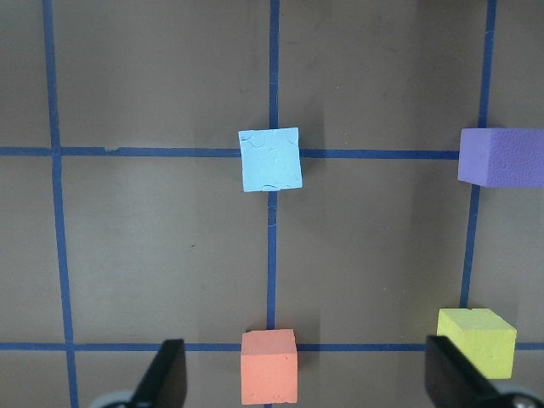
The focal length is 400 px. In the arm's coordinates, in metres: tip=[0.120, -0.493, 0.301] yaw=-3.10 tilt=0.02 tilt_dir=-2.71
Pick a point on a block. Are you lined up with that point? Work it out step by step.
Block: pixel (269, 365)
Spot straight below the gripper: (278, 227)
Error right in the picture ≈ -0.016 m
Error up in the picture ≈ -0.140 m
Picture right, in the arm's axes = (cos(yaw), sin(yaw)) = (cos(-3.10), sin(-3.10)) = (-0.999, -0.042)
Picture up, in the arm's axes = (-sin(yaw), cos(yaw)) = (0.042, -0.999)
Move = error right * picture right + error up * picture up = -0.016 * (-0.999, -0.042) + (-0.140) * (0.042, -0.999) = (0.010, 0.141) m
New position = tip + move = (0.120, -0.493) + (0.010, 0.141) = (0.130, -0.352) m
Length of the move = sqrt(0.010^2 + 0.141^2) = 0.141 m
Lined up (within 0.02 m)? 0.141 >= 0.02, so no
